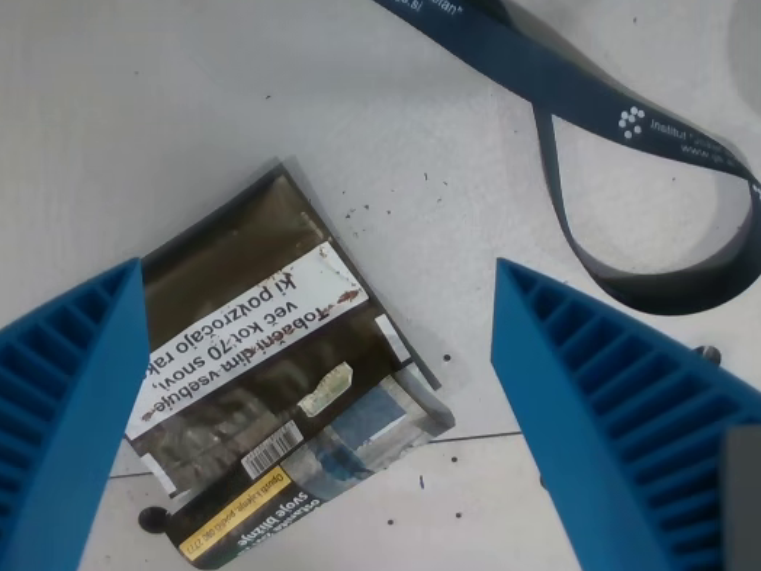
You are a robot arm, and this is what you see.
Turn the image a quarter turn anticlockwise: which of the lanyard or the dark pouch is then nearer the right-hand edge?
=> the dark pouch
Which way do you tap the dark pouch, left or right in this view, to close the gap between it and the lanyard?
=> right
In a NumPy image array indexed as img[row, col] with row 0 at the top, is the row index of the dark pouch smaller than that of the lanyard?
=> no
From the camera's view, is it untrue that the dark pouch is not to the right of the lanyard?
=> no
